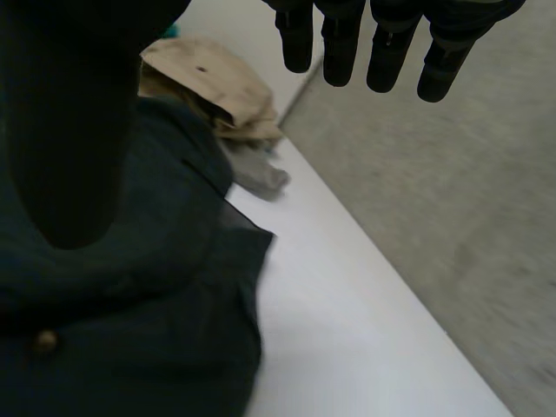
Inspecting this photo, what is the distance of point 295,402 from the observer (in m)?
0.274

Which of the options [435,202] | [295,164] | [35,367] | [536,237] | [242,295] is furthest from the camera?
[295,164]

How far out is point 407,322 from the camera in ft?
1.622

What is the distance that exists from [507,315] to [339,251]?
260 millimetres

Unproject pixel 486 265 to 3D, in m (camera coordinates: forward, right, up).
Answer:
(0.530, 0.331, -0.093)

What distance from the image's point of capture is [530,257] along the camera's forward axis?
0.491m

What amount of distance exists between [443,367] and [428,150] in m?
0.374

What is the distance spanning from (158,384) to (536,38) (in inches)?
27.40

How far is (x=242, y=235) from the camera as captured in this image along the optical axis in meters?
0.399

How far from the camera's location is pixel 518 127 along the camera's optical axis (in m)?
0.533

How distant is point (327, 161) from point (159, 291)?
62.0cm

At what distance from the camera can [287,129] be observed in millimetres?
963

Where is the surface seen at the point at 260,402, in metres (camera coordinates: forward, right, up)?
(0.256, -0.011, -0.148)

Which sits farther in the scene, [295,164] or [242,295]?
[295,164]

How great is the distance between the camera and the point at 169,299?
0.891 feet

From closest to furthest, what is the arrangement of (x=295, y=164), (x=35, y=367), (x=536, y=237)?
(x=35, y=367)
(x=536, y=237)
(x=295, y=164)

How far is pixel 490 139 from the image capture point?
56.1 cm

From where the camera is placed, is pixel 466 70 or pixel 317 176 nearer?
pixel 466 70

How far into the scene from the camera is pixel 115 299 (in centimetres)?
24.1

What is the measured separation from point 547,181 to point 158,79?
59.4 cm

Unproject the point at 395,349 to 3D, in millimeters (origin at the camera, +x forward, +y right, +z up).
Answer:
(417, 148, -177)

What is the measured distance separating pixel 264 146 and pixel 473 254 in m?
0.397

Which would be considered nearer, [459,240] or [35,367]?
[35,367]
